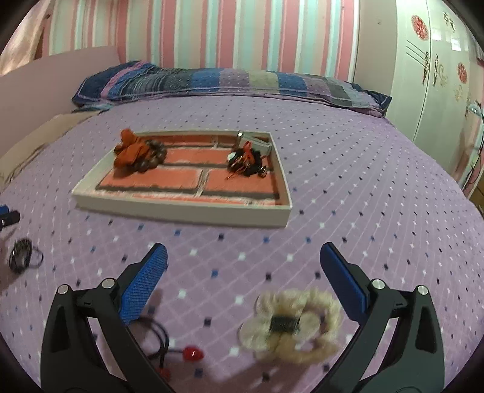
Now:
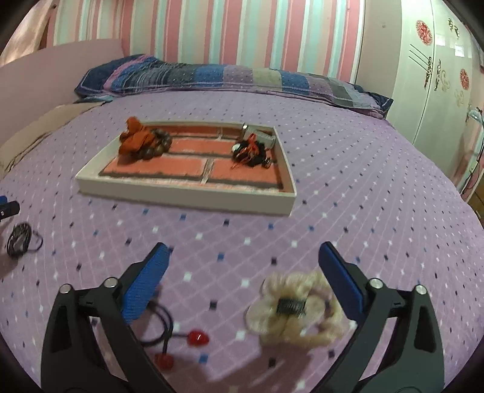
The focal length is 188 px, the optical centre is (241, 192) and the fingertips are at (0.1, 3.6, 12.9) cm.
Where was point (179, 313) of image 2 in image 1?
[174, 330]
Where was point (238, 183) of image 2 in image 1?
[233, 194]
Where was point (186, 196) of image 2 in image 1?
[180, 211]
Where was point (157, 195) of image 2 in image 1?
[152, 210]
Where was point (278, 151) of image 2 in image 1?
[274, 159]
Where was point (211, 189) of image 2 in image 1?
[205, 204]
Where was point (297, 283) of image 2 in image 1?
[291, 300]
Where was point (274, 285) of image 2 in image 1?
[267, 302]
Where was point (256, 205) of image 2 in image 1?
[251, 218]
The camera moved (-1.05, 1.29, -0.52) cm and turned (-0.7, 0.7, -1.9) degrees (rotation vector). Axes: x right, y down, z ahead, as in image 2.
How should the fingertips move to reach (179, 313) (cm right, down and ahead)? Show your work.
Same point in image 1: (174, 330)
Lens distortion: too large to triangulate
Estimated depth ~ 12.7 cm
Right of the camera ~ -5.2 cm
Down from the camera ~ 10.2 cm
Offset = (right, down, depth) - fingertips = (-5.2, 10.2, 12.7) - (0.1, 3.6, 12.9) = (-5.3, 6.6, -0.2) cm
Between the fingers? no
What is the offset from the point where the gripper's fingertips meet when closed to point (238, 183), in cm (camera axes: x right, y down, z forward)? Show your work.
Same point in image 1: (233, 194)
Lens distortion: small
Without the rotation = (233, 194) rotated by (0.7, -0.7, 1.9) degrees = (231, 191)
Parallax in y = 191 - 183 = 8 px, too small to triangulate
Estimated depth ~ 28.0 cm
Right of the camera = (x - centre x) * depth / focal length = (238 - 241) * 28.0 / 188 = -0.4 cm
Down from the camera = (y - centre y) * depth / focal length = (183 - 192) * 28.0 / 188 = -1.3 cm
Offset = (right, down, depth) - fingertips = (-0.4, -1.3, 28.0) - (0.1, 3.6, 12.9) = (-0.5, -4.9, 15.1) cm
Between the fingers? no
